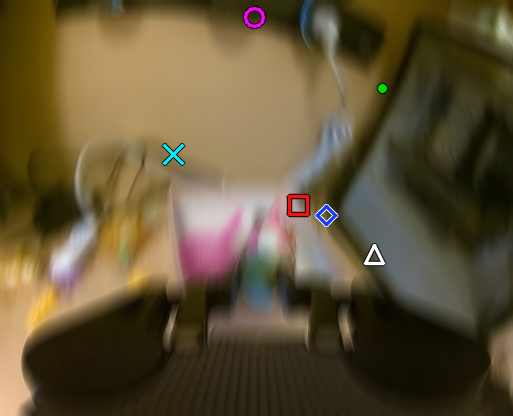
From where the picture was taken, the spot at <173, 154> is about 36 cm away.
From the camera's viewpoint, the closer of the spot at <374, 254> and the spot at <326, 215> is the spot at <374, 254>.
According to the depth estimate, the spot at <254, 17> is 25 cm from the camera.
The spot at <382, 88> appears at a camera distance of 38 cm.
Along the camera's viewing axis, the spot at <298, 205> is 38 cm out.
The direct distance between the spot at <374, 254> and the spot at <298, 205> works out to 16 cm.
